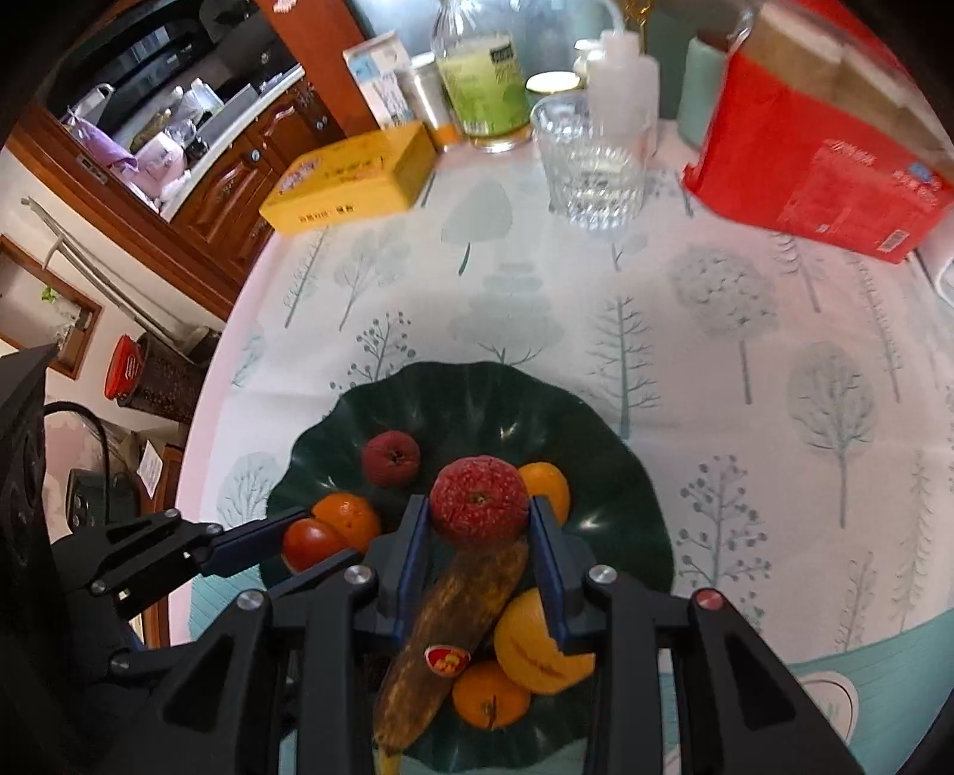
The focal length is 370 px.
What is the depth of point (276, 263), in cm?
33.3
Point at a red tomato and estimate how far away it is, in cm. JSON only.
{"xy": [307, 543], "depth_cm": 13.9}
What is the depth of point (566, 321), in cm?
22.3
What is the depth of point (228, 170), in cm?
79.8
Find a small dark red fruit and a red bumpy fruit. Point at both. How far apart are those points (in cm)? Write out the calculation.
Small dark red fruit: pixel (391, 456), depth ≈ 19.1 cm
Red bumpy fruit: pixel (480, 498), depth ≈ 10.8 cm
Difference across the image ≈ 4.7 cm
Depth difference = 19.1 - 10.8 = 8.3 cm
Straight-line distance = √(difference across the image² + depth difference²) = √(4.7² + 8.3²) = 9.5 cm
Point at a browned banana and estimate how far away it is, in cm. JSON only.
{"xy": [452, 625], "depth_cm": 14.4}
